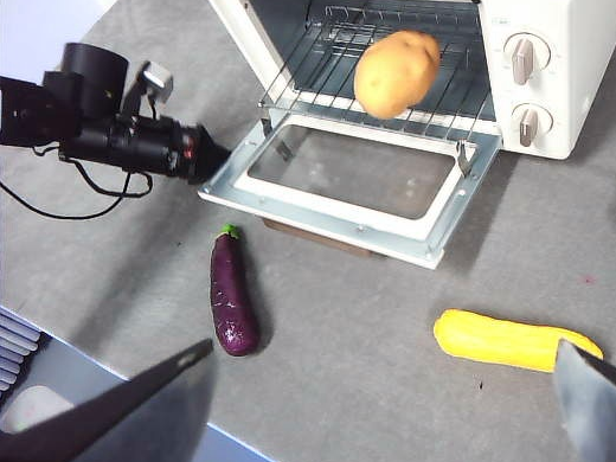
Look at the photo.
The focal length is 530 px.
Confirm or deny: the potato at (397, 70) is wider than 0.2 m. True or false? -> false
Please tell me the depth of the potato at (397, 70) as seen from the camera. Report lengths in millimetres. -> 459
